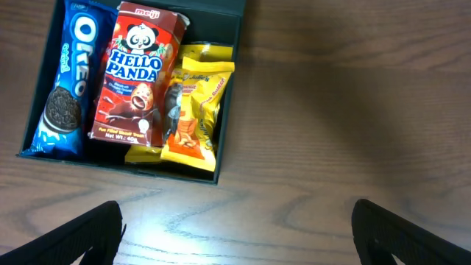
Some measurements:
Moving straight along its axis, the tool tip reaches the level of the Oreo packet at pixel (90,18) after 0.207 m.
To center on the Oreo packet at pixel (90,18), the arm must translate left.
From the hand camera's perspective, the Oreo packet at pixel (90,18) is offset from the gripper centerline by 0.077 m up.
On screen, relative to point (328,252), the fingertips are higher.
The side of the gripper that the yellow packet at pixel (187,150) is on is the left.
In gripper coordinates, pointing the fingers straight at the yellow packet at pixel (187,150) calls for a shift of 0.047 m left and 0.046 m down.
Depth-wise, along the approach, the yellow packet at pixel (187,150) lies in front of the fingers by 0.139 m.
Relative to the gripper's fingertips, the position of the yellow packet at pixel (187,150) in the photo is higher.
